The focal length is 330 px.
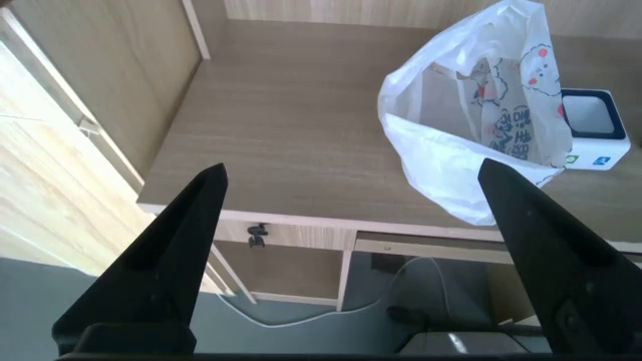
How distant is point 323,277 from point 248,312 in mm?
279

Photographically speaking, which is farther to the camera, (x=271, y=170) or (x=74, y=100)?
(x=271, y=170)

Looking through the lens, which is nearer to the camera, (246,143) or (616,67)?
(246,143)

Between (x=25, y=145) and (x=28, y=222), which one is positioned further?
(x=28, y=222)

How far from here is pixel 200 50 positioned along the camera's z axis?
63.9cm

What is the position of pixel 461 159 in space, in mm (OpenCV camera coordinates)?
(172, -32, 398)

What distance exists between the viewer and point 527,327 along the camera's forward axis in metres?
1.001

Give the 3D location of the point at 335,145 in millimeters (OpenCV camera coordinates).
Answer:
(27, -65, 530)

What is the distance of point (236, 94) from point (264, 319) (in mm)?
749

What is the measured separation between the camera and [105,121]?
43.9cm

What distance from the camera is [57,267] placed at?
46.86 inches

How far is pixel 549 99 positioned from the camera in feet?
1.542

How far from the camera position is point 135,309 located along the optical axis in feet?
0.245

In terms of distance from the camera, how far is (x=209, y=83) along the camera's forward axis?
1.999 ft

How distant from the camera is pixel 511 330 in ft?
3.380

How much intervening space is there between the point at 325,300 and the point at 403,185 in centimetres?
63.6

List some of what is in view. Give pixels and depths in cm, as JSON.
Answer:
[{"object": "shopping bag", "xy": [471, 120], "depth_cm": 55.4}, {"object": "counter", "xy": [291, 130], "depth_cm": 54.7}]

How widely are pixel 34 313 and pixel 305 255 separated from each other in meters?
0.919
